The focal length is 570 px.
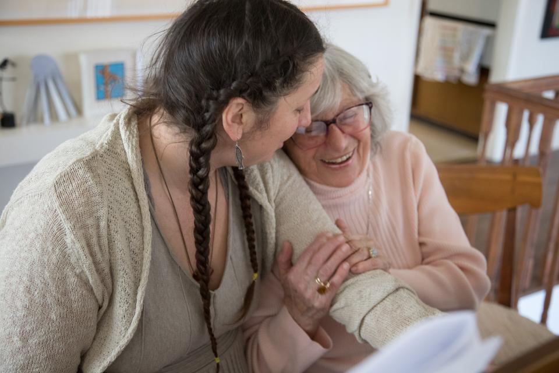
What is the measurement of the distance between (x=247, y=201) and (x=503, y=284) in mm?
1114

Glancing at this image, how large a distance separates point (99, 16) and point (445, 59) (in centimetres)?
337

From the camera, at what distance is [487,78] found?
4996mm

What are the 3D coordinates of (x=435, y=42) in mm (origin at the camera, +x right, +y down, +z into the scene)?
(1432, -1319, 5219)

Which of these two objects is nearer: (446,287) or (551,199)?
(446,287)

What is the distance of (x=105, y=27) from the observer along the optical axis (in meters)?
2.78

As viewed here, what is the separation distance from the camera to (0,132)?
259 centimetres

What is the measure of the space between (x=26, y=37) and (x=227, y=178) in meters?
1.75

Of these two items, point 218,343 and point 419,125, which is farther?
point 419,125

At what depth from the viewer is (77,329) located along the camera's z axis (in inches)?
41.3

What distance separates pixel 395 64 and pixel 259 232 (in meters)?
2.76

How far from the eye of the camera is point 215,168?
47.6 inches

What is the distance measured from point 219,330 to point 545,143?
65.1 inches

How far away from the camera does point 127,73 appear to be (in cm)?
282

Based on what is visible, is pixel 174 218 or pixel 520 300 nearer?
pixel 174 218

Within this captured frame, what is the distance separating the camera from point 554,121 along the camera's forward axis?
220 cm

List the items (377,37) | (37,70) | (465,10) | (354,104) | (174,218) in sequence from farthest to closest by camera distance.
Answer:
(465,10) > (377,37) > (37,70) > (354,104) > (174,218)

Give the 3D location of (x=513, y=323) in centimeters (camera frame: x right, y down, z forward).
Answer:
(75, 44, 183)

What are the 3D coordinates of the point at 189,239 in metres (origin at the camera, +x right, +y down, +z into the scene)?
(-0.19, 0.11, 1.22)

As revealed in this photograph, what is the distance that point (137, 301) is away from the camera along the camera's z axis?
1.08 metres

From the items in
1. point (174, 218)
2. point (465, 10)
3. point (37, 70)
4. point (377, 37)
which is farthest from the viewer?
point (465, 10)

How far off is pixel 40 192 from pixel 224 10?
0.46 metres

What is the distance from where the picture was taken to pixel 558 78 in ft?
8.39
